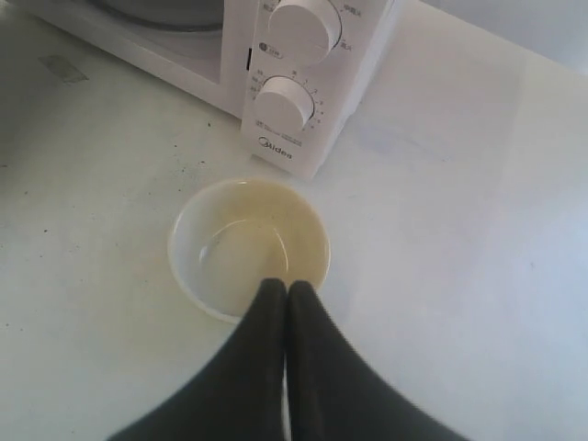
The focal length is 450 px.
The surface at (522, 96) is at a depth of 23.2 inches.
The actual distance between the surface at (275, 247) and the surface at (187, 329) is close to 4.0 inches.
In camera coordinates, the surface at (288, 143) has a depth of 15.7 inches.
Measured from the camera, the surface at (361, 271) is 16.4 inches away.
The difference in camera distance, the surface at (387, 51) minus the surface at (76, 238), is 8.0 inches.
The surface at (187, 329) has a depth from the camera of 14.3 inches.
Taking depth into account, the surface at (361, 271) and the surface at (76, 238) are 9.9 inches apart.
